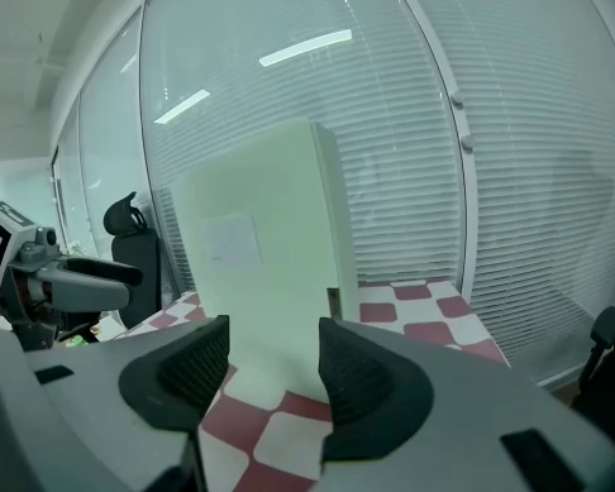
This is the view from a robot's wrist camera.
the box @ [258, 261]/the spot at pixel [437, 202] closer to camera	the box @ [258, 261]
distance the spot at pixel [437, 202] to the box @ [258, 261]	0.470 metres
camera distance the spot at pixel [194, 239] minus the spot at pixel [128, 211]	-0.318 metres
